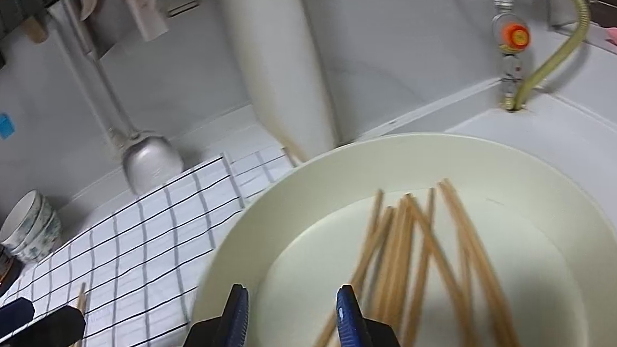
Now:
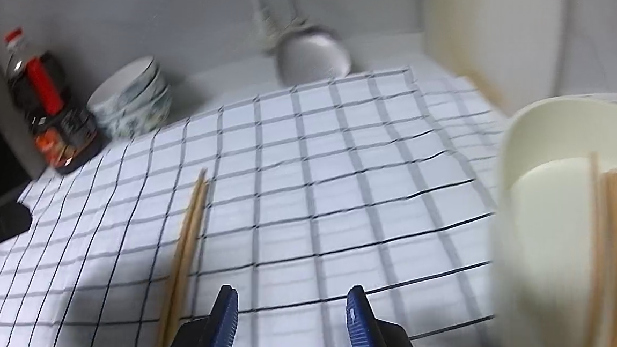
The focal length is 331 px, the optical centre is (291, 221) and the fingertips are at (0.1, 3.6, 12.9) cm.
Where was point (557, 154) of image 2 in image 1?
[329, 208]
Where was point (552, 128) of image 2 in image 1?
[311, 190]
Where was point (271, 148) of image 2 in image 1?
[125, 256]
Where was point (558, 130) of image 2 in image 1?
[319, 188]
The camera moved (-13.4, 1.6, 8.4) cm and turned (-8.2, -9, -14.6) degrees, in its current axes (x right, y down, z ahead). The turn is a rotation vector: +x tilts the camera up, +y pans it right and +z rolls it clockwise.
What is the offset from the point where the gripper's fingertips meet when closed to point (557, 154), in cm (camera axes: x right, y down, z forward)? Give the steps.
Match in image 1: (329, 208)
Lens distortion: too large to triangulate
Depth by eye ≈ 20.8 cm
Right of the camera ≈ 22.5 cm
Down from the camera ≈ -5.7 cm
From the fingertips = (right, down, depth) - fingertips = (22.5, -5.7, 20.8) - (0.1, 3.6, 12.9) = (22.4, -9.3, 7.9) cm
Between the fingers? no
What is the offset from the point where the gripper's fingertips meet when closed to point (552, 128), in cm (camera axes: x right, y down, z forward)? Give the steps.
Match in image 1: (311, 190)
Lens distortion: too large to triangulate
Depth by eye ≈ 19.5 cm
Right of the camera ≈ 20.8 cm
Down from the camera ≈ -7.4 cm
From the fingertips = (right, down, depth) - fingertips = (20.8, -7.4, 19.5) - (0.1, 3.6, 12.9) = (20.7, -11.0, 6.6) cm
Between the fingers? no
